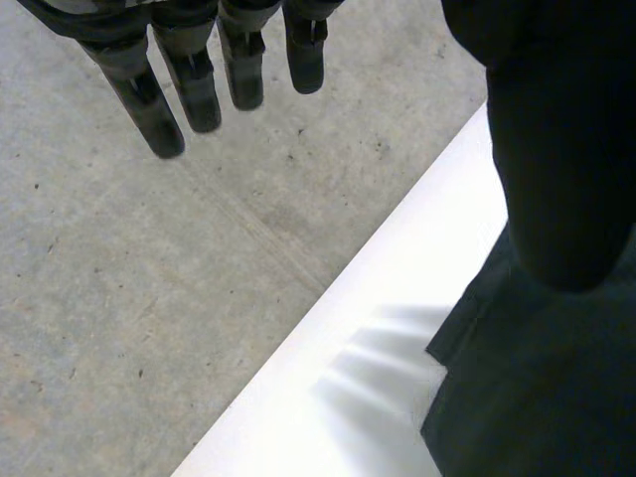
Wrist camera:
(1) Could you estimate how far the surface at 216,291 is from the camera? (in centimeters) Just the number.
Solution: 46.0
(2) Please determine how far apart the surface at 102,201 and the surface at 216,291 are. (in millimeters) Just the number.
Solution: 161
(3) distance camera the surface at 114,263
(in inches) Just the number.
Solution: 16.9
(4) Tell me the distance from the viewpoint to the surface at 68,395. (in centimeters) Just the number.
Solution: 39.9
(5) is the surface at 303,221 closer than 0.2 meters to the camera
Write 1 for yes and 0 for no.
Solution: 0
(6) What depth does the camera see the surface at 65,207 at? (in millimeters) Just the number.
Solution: 419
